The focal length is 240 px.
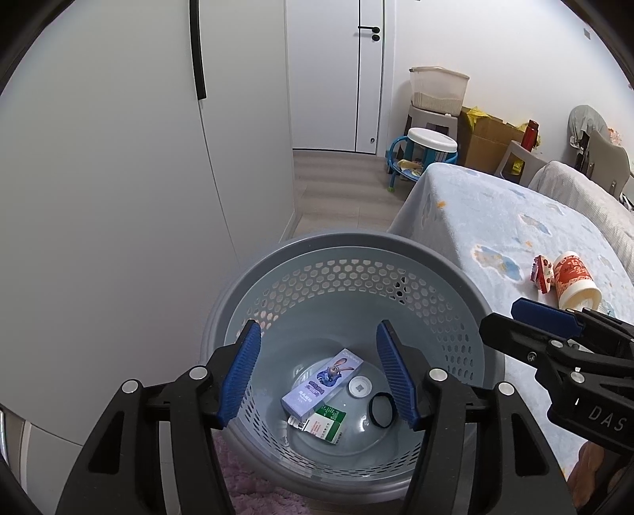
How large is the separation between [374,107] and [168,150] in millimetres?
1619

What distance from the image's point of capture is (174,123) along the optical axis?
0.279m

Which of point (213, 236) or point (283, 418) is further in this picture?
point (213, 236)

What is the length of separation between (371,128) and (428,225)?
1493 mm

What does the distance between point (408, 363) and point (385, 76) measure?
1819 mm

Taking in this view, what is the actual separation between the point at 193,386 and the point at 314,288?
25.0 cm

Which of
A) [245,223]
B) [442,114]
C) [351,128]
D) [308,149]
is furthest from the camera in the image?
[308,149]

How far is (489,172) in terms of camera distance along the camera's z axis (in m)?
1.214

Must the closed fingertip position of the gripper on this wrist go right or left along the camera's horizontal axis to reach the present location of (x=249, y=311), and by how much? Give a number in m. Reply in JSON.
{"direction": "left", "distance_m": 0.071}

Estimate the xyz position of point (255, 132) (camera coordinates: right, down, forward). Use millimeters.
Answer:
(-163, -360, 551)

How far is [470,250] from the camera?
27.9cm

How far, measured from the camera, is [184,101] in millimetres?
278

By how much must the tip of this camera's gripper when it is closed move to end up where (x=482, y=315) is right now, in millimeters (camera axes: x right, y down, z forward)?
(156, 8, 60)

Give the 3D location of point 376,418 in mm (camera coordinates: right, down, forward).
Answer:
(97, 246, 345)

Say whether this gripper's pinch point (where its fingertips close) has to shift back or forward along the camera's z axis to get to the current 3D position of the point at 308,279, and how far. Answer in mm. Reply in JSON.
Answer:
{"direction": "forward", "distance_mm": 170}

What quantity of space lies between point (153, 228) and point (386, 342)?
34.6 cm

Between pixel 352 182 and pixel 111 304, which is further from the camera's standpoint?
pixel 352 182

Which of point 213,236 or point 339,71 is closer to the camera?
point 213,236

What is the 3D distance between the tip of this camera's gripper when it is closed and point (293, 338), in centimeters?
21.3

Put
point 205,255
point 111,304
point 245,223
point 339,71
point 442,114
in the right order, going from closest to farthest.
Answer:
point 111,304 → point 205,255 → point 245,223 → point 442,114 → point 339,71

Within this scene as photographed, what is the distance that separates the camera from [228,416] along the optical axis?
0.067 meters

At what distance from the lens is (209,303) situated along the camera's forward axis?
480 millimetres

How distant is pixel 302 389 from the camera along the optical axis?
0.345 metres

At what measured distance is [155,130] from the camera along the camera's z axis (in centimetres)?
24.5

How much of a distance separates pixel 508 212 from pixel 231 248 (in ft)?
1.995

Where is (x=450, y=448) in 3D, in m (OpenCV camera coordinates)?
(0.034, 0.046, 0.043)

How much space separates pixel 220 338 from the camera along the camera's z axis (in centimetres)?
18.9
